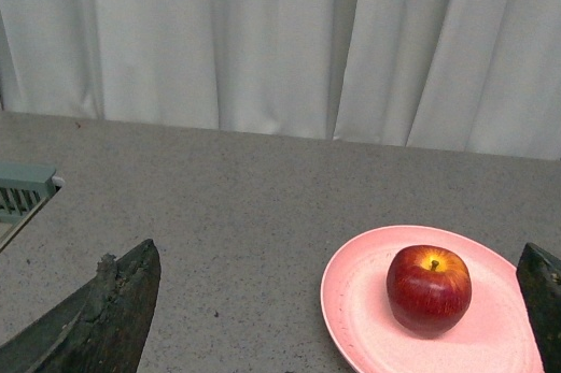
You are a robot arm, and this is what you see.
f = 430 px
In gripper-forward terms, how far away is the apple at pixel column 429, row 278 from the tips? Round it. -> The approach-axis offset between the TCP and the apple at pixel column 429, row 278 is 0.21 m.
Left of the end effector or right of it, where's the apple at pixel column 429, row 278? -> Compared with the jaws, the apple at pixel column 429, row 278 is off to the right.
